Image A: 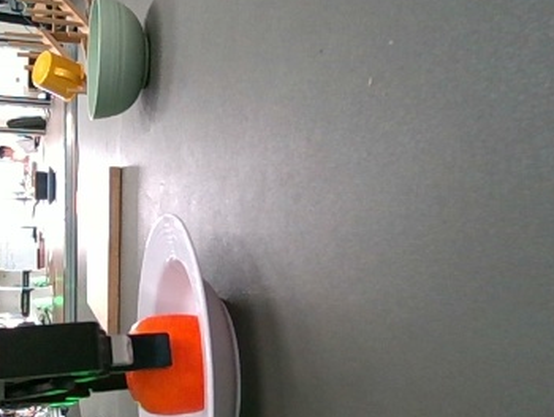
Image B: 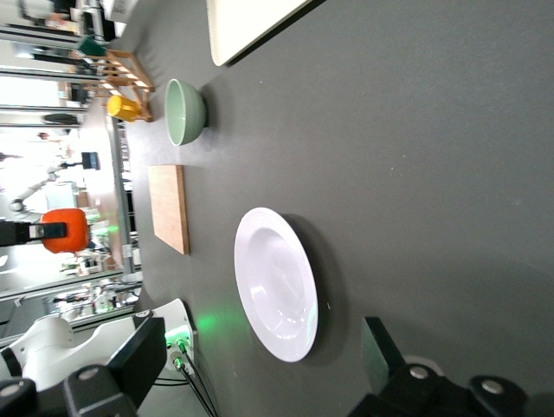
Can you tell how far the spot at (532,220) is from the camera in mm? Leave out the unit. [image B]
231
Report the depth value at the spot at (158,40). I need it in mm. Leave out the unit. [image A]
623
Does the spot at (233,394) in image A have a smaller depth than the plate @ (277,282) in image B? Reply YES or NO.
YES.
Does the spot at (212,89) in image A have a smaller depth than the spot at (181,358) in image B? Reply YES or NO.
YES.
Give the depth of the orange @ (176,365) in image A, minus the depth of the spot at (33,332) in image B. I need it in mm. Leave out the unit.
-451
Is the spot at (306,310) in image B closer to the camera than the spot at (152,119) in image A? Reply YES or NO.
YES.
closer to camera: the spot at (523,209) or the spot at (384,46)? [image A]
spot at (523,209)
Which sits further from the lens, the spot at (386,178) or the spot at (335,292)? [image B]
spot at (335,292)
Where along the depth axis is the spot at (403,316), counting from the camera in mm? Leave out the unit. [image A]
218
